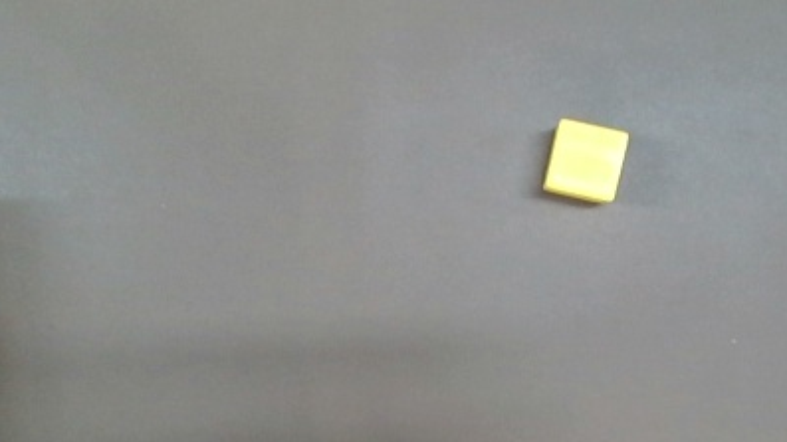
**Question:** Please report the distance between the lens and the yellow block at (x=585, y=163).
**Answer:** Around 538 millimetres

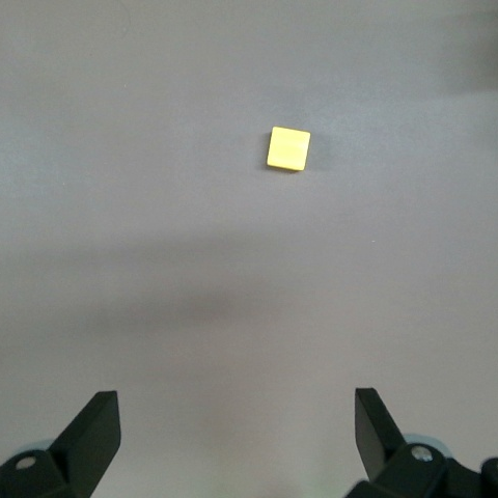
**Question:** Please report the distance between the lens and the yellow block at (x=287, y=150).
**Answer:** Around 523 millimetres

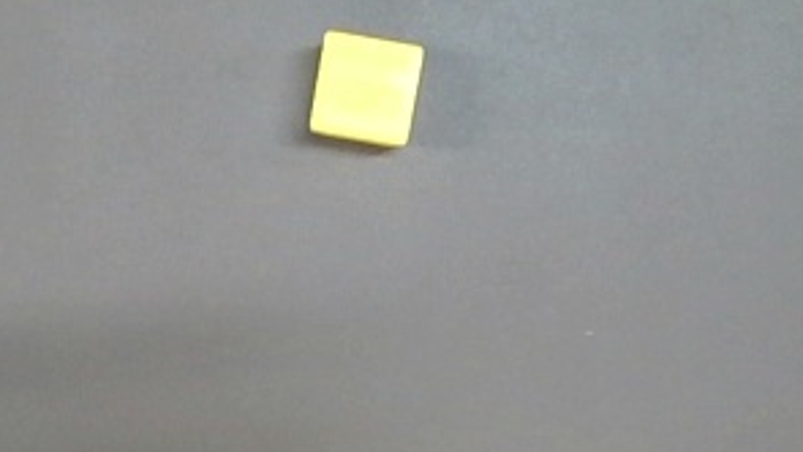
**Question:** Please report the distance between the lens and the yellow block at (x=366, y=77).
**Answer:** Around 518 millimetres

